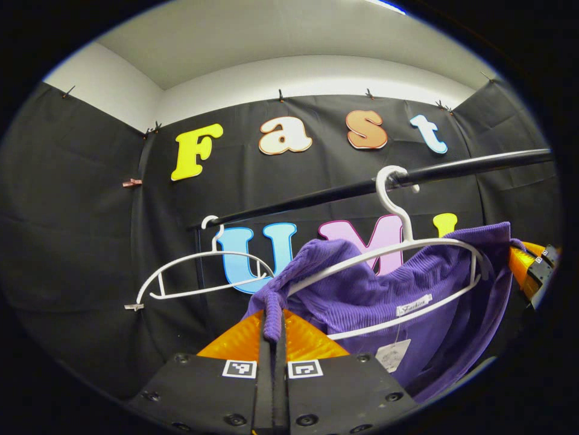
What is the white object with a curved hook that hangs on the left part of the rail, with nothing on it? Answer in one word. Hanger
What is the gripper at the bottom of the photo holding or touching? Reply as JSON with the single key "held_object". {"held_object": "purple garment"}
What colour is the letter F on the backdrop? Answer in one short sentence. The letter F is yellow.
Need to know the nearer one: the purple sweater at (369, 296) or the surface at (213, 357). Of the purple sweater at (369, 296) and the surface at (213, 357), the lower depth value goes to the surface at (213, 357).
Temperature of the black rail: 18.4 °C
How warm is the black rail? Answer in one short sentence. The black rail is at 18.4 °C.
Check whether the distance from the camera to the sewn label at (414, 305) is below 8 cm. No.
Under 200 cm from the camera, the white wall at (309, 75)? Yes.
